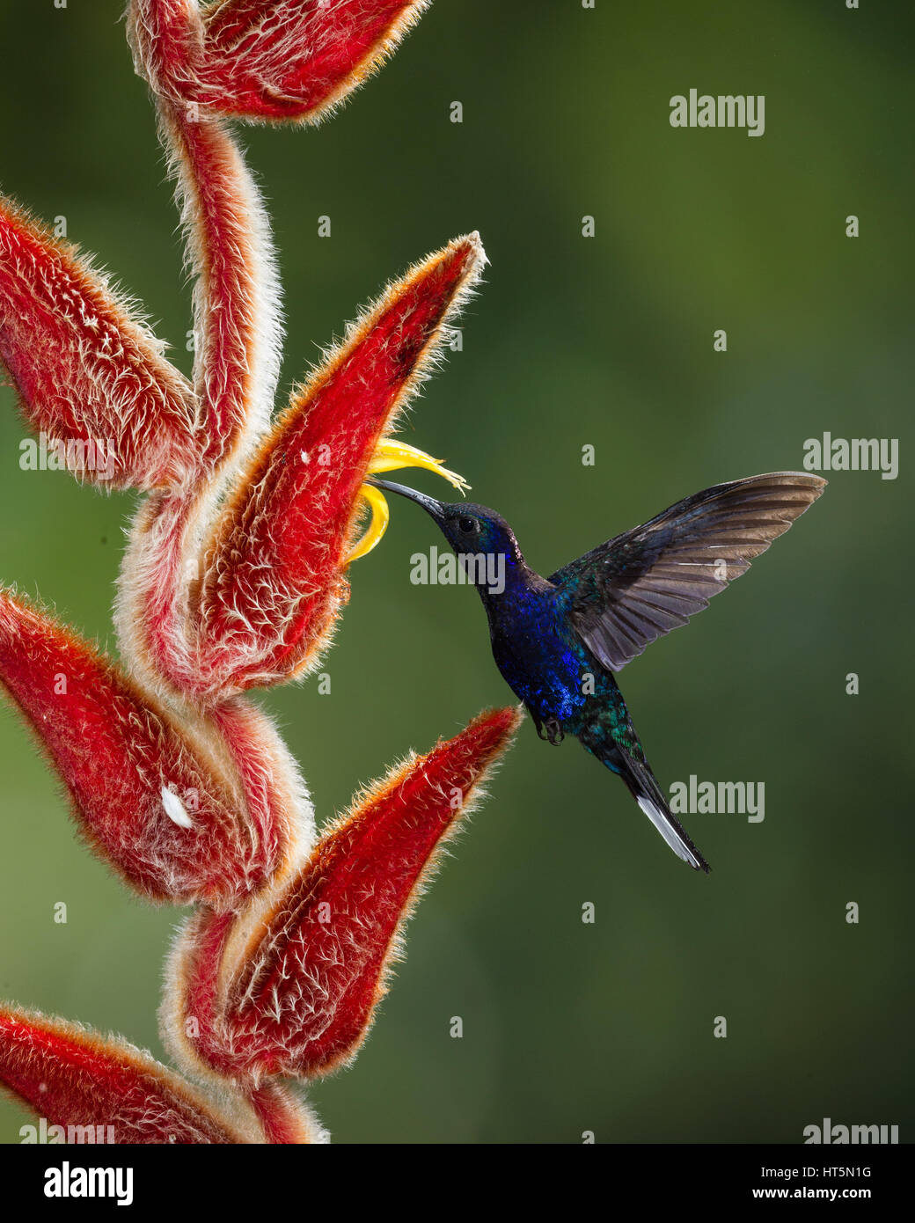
Looking through the camera, the hummingbird at 611,611 is about 59 cm away.
Relative to the camera, pixel 180,884 sits at a depth of 42 cm.
Looking through the camera, pixel 157,566 is about 42 cm away.
Pixel 252,427 sits 42 cm from the camera.
The vector from the hummingbird at 611,611 to pixel 252,427 has a length of 19 cm.
